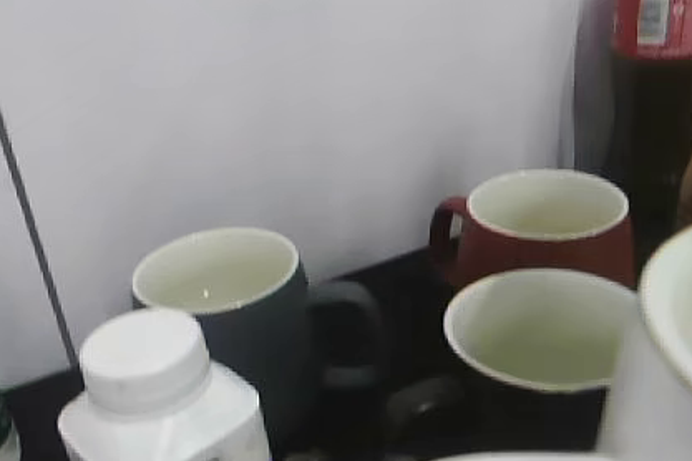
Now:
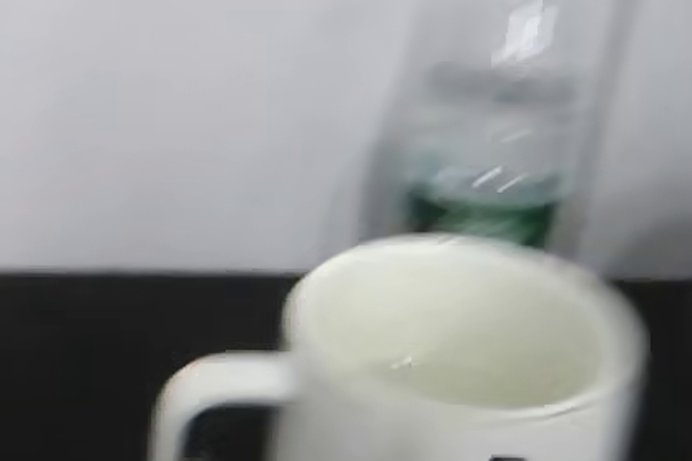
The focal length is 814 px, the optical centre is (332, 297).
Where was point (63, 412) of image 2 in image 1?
out of view
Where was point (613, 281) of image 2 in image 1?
hidden
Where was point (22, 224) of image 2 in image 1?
out of view
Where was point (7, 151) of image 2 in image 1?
out of view
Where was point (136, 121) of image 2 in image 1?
out of view
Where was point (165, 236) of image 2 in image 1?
out of view
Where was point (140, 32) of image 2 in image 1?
out of view
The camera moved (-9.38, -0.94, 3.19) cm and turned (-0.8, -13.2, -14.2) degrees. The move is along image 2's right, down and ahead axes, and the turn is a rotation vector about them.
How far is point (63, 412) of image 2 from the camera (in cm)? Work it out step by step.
Same point in image 1: out of view, so can't triangulate
Estimated depth ≈ 38.2 cm
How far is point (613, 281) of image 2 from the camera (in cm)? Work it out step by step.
Same point in image 1: hidden, so can't triangulate
Estimated depth ≈ 50.9 cm
